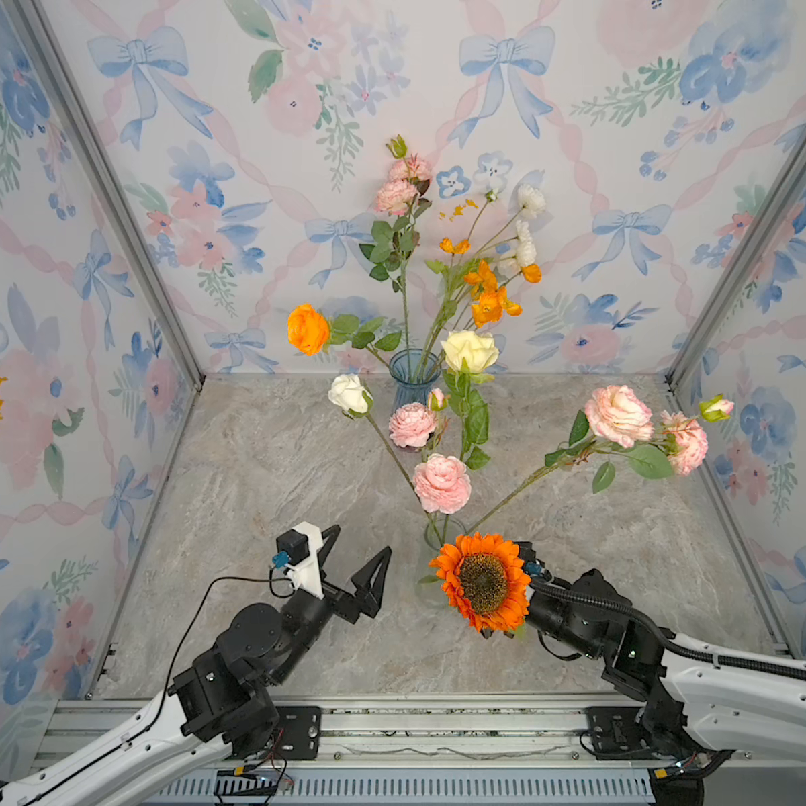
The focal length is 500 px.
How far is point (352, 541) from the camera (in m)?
0.966
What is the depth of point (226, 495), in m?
1.024
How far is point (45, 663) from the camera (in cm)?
75.2
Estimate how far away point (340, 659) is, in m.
0.827
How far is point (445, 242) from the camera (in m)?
0.840
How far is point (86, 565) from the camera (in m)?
0.849
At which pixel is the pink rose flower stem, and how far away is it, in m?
(391, 239), 0.880 m
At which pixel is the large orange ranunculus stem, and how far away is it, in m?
(309, 330), 0.719 m
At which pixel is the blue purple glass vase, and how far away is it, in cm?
(413, 371), 99.2 cm
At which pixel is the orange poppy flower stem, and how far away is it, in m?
(490, 301), 0.834 m
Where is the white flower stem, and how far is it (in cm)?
(514, 240), 88.5 cm
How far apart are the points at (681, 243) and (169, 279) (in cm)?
105.2
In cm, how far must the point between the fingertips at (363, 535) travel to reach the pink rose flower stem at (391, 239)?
51.5
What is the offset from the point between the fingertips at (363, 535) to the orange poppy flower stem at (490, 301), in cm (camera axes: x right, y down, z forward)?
20.0, -36.1, 13.5
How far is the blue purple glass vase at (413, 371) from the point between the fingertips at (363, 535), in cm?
40.1
